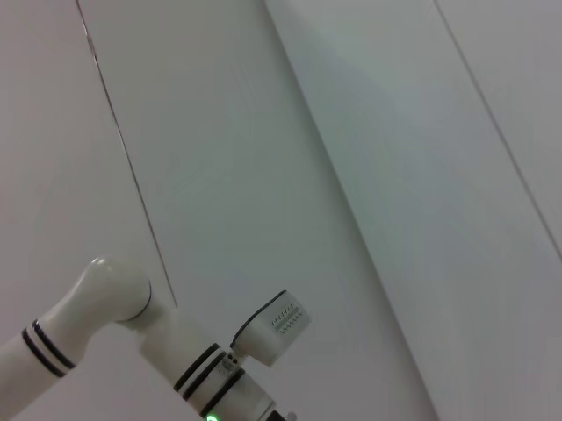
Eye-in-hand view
Compute the depth of the spot at (422, 282) in camera coordinates. Round it. Write numbers in words.
=> Eighty-six centimetres
What's the camera depth reading for the spot at (328, 395)? Round it. Write numbers in words.
=> Ninety-eight centimetres
For this image, determine the depth of the spot at (466, 33). Round it. Write numbers in words.
=> Sixty-eight centimetres
